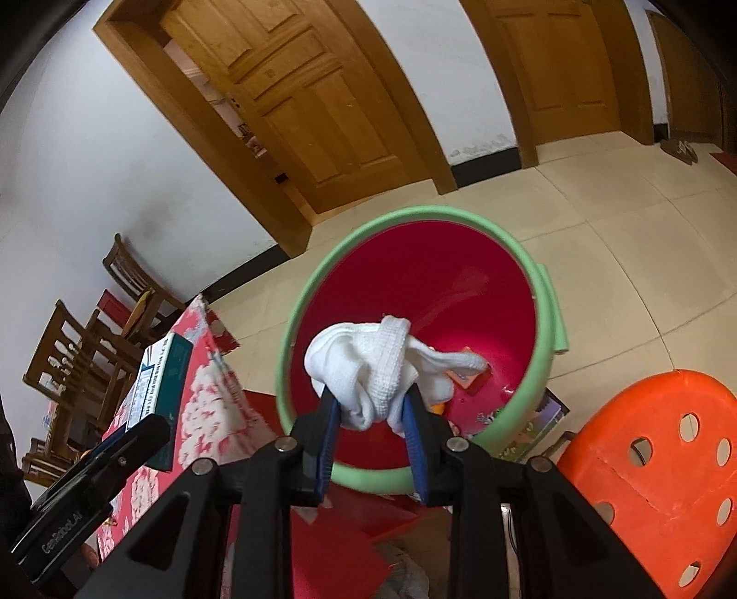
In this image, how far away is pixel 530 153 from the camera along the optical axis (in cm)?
98.0

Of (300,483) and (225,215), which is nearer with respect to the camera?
(300,483)

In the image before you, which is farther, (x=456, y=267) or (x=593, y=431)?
(x=456, y=267)

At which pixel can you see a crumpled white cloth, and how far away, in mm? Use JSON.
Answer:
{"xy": [383, 369], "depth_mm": 105}

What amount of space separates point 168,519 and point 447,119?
1304 mm

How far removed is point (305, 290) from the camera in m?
0.293

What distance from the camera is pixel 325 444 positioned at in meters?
0.082

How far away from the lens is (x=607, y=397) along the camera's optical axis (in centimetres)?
47.5

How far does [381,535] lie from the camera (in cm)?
21.1

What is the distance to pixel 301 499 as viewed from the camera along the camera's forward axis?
0.221ft

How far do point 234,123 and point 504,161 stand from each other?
1.522 meters

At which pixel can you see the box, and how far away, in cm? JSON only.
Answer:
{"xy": [159, 392], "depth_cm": 13.0}

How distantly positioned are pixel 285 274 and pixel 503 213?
1134 mm

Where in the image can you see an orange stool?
(645, 461)

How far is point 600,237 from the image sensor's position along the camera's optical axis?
2.251 ft

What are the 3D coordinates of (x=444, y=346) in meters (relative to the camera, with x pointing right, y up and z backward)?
(0.112, -0.038, -0.409)

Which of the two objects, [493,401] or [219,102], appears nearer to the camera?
[493,401]

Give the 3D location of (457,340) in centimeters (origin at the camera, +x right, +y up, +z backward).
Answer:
(12.8, -2.9, -39.7)

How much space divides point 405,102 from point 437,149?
0.255 metres

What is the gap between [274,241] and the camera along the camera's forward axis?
4.862ft
